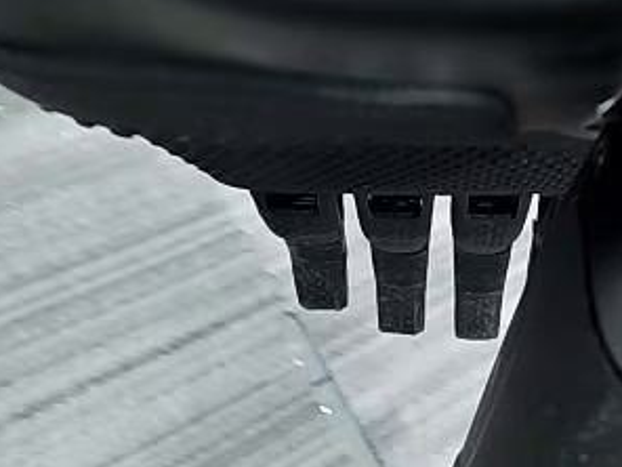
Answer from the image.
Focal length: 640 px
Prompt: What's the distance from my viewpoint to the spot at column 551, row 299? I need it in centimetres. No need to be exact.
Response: It's 6 cm away.

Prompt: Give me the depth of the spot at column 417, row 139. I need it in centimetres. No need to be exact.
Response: I'd estimate 6 cm.

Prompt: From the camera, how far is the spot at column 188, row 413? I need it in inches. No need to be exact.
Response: The camera is 24 in from the spot at column 188, row 413.

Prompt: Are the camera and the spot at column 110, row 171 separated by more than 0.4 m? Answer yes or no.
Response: Yes

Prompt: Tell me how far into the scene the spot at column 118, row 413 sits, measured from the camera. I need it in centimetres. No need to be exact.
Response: That's 60 cm.

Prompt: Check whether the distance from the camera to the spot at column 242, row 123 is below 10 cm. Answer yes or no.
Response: Yes

